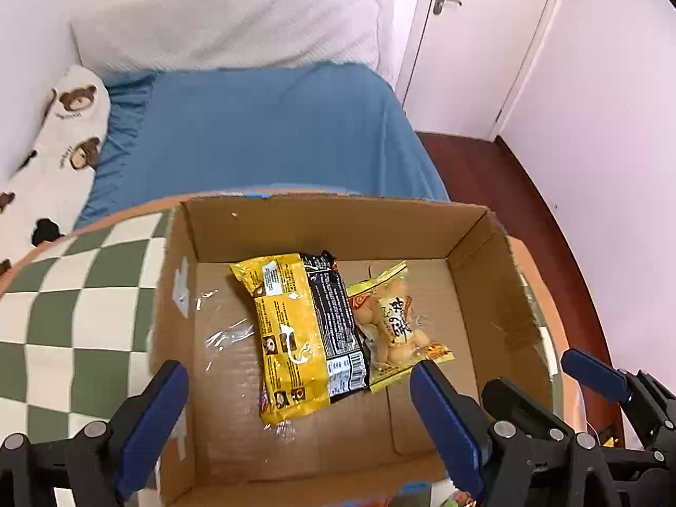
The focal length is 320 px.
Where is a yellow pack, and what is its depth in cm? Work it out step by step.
Pixel: (314, 352)
Edge pixels: (286, 254), (318, 409)
Span in the image = √((318 − 286)² + (409 − 254)²) = 158 px
Actual span ≈ 15.3 cm
Depth = focal length × actual span ÷ span in the image = 320 × 15.3 ÷ 158 = 31.0 cm
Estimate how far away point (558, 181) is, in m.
1.38
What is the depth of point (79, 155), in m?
0.85
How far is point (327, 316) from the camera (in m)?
0.30
